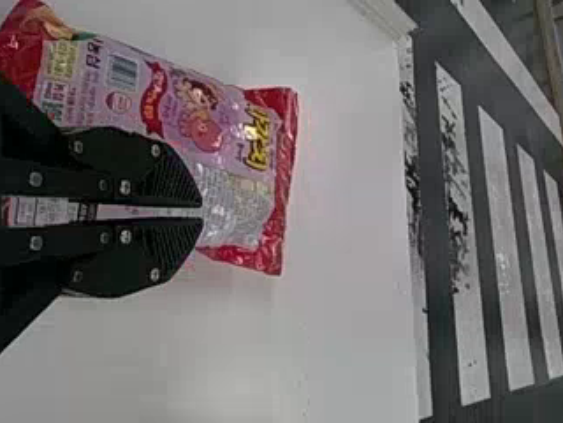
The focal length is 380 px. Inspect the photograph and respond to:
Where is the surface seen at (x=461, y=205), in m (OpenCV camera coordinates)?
(1.226, -0.042, 2.483)

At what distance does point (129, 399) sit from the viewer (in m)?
0.285

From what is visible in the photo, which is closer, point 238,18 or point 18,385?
point 18,385

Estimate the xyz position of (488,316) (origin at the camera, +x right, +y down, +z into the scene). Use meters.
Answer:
(1.399, 0.711, 2.451)

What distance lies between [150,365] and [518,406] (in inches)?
122.17

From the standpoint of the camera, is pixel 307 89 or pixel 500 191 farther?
pixel 500 191

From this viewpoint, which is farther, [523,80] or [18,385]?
[523,80]

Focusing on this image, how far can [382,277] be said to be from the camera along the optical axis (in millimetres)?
510

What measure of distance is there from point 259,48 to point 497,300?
110.47 inches

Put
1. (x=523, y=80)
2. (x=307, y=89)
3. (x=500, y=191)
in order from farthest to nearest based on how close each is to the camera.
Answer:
(x=523, y=80)
(x=500, y=191)
(x=307, y=89)

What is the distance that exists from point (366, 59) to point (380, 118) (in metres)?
0.098

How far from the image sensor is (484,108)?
318.4cm

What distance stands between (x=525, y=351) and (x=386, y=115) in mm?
3057

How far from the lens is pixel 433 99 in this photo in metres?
2.502

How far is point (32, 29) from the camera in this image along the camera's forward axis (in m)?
0.254

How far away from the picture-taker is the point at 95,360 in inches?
10.89

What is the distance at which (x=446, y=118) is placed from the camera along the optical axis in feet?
8.466

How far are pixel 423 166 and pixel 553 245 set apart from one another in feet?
9.184

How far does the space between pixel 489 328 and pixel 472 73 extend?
6.923 ft

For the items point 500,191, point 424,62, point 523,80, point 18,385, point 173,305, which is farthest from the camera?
point 523,80

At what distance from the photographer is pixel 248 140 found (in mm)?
315

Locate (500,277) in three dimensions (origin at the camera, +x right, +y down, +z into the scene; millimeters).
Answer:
(1646, 498, 2713)

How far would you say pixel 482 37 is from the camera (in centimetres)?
354.8
